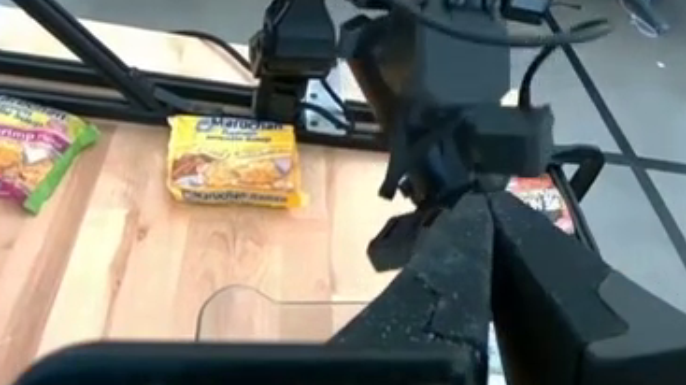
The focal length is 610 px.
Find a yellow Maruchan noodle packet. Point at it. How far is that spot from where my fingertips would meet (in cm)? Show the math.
Where the fingertips would meet: pixel (482, 216), depth ≈ 10.9 cm
Yellow Maruchan noodle packet: pixel (230, 154), depth ≈ 64.9 cm
Forward = object depth - fingertip depth = 64.9 - 10.9 = 54.0 cm
Right of the fingertips ≈ -21.8 cm
Down from the fingertips ≈ 2.5 cm
Distance = √(forward² + right² + down²) = √(54.0² + (-21.8)² + 2.5²) = 58.3 cm
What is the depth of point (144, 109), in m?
0.675
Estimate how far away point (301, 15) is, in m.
0.635
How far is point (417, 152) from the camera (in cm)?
40.1
